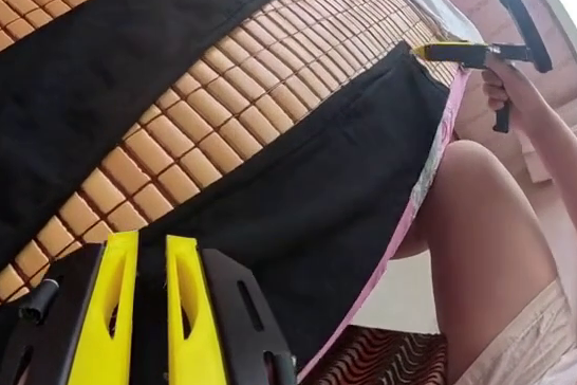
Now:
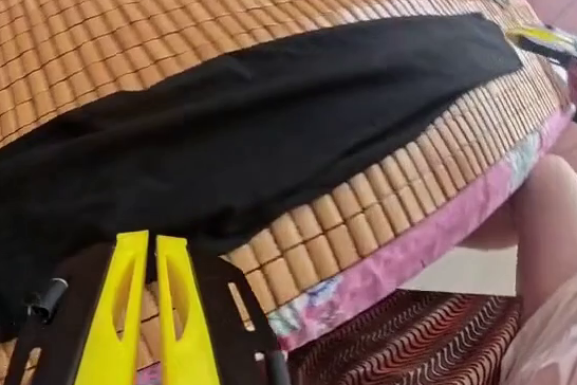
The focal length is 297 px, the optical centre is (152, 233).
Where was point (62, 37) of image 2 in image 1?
out of view
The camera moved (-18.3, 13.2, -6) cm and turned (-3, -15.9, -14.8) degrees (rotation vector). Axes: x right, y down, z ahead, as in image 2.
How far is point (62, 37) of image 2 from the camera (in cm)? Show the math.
In image 1: out of view, so can't triangulate
Depth ≈ 34.2 cm
